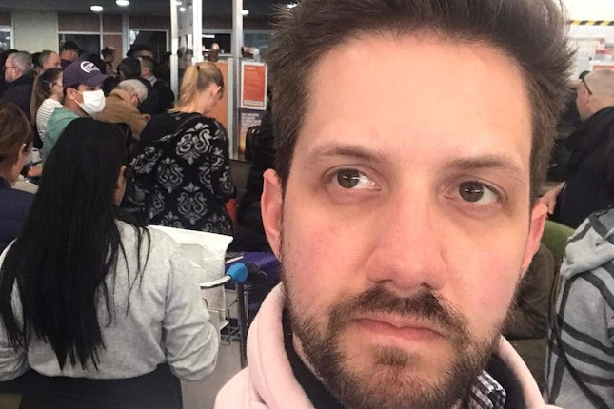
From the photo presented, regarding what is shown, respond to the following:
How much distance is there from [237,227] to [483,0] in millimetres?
2864

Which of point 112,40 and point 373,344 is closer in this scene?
point 373,344

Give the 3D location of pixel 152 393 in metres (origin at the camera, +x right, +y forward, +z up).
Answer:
(-0.44, 2.07, -0.54)

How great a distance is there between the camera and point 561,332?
1.92m

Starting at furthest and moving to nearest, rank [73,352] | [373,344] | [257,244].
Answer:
[257,244]
[73,352]
[373,344]

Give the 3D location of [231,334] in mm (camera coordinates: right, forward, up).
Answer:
(-272, 2618, -471)

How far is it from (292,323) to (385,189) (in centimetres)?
19

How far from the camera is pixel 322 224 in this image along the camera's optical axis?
83cm

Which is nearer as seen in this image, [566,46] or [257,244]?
[566,46]

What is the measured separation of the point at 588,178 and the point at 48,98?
331 cm

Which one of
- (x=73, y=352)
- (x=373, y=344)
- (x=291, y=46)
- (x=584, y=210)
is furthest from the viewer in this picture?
(x=584, y=210)

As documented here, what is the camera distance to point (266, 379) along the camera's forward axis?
0.79 m

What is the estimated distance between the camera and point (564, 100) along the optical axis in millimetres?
1052

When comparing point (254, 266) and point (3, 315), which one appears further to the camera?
point (254, 266)

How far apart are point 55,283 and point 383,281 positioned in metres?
1.37

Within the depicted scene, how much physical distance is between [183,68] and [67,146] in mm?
4022

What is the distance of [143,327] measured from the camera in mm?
1979

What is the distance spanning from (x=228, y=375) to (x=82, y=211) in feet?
3.14

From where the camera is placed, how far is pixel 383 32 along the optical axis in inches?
34.5

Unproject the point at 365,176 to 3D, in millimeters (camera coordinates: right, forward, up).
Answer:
(66, 825, 32)

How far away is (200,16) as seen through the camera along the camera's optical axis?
5.14 metres

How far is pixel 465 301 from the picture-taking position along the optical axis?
806 millimetres

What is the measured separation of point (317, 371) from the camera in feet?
2.61
